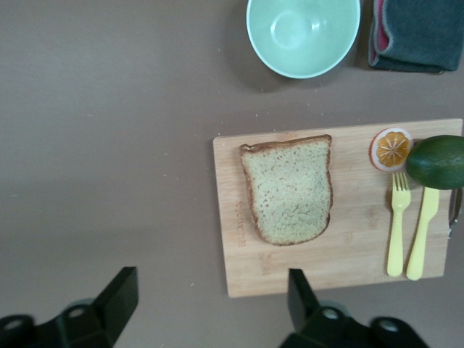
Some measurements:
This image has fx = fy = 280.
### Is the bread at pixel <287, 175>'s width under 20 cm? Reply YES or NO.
YES

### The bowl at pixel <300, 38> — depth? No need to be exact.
33 cm

